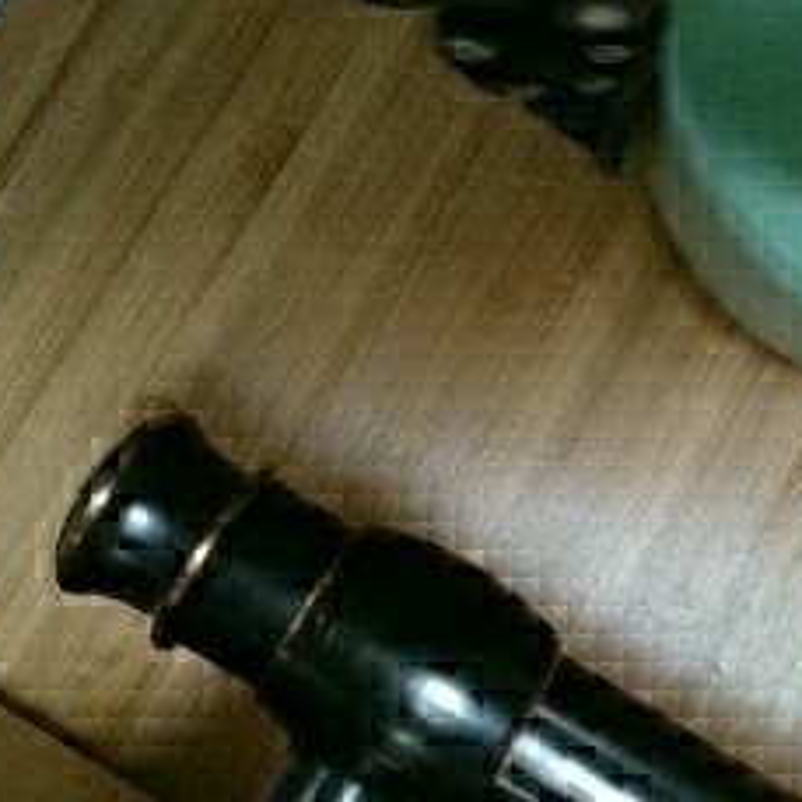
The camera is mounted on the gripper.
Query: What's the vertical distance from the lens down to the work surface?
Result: about 19.9 cm
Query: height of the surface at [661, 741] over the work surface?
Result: about 6.8 cm
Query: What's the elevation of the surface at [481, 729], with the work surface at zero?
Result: about 7.5 cm
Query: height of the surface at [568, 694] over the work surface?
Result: about 7.1 cm
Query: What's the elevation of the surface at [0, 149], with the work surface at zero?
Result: about 0.0 cm
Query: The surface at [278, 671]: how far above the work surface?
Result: about 7.4 cm
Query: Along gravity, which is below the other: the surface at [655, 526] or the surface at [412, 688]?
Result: the surface at [655, 526]
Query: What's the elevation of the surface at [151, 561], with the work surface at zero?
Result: about 7.4 cm
